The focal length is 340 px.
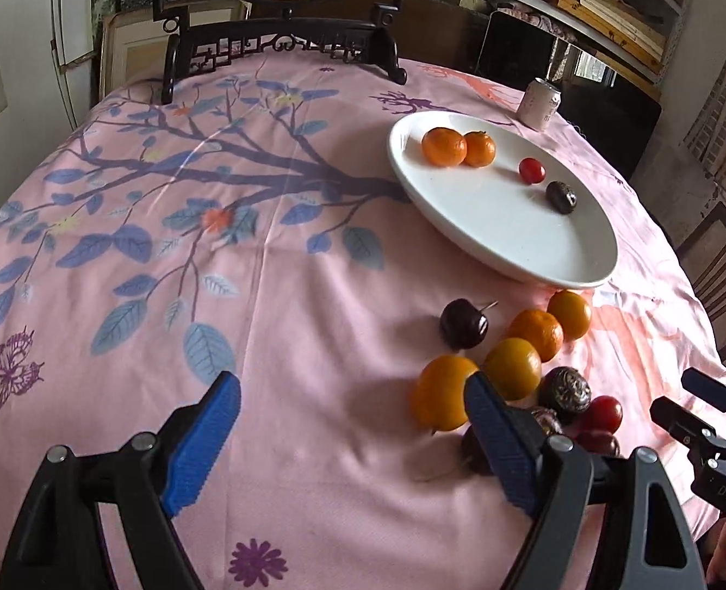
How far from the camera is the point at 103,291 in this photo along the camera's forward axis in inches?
6.86

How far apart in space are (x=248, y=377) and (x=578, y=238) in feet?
1.096

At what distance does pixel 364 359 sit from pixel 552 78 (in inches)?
115.89

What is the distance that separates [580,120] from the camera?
5.109ft

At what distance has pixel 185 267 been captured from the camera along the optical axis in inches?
7.80

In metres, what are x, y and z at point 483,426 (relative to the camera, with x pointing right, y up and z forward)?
(0.040, -0.044, 0.100)

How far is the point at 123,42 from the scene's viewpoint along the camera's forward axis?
29.87 inches

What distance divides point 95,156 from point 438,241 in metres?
0.369

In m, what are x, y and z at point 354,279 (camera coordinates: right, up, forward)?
(-0.006, 0.010, 0.219)

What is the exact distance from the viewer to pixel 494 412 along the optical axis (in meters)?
0.096

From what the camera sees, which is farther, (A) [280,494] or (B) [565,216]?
(B) [565,216]

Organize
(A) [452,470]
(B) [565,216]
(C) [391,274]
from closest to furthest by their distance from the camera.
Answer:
(A) [452,470] < (C) [391,274] < (B) [565,216]

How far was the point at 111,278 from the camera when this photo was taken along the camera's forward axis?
182 millimetres

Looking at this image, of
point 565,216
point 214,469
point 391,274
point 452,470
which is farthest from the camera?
point 565,216

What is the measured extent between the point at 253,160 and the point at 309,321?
0.582 ft

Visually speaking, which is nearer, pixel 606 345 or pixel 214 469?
pixel 214 469

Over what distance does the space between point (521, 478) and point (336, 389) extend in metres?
0.118

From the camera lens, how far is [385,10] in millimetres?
416

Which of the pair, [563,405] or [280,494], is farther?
[563,405]

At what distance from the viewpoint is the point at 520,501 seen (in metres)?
0.067

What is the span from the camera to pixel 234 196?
9.70 inches

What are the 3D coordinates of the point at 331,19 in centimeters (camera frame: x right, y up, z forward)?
(-4.7, 44.5, 40.4)

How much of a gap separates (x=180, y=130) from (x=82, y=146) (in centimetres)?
12.9
